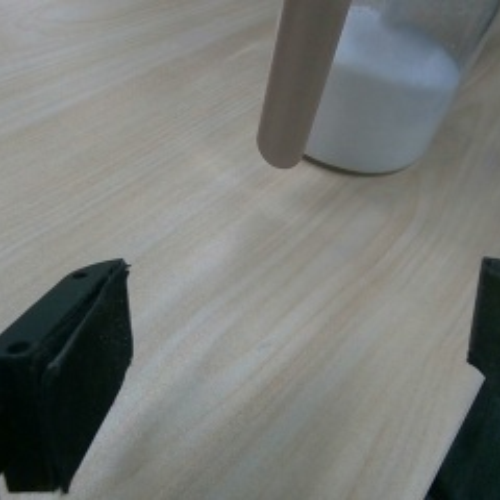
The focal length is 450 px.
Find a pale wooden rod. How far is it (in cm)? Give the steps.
Position in the image: (298, 84)
Endpoints: (270, 71), (322, 87)
Apparent size = √((322 - 270)² + (87 - 71)²) = 54 px
True size ≈ 1.6 cm
Distance = focal length · true size / apparent size = 450 · 1.6 / 54 = 13.3 cm
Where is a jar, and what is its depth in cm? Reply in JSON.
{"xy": [388, 103], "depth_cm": 16.3}
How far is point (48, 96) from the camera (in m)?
0.195
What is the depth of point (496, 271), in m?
0.086
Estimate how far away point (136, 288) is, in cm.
14.4
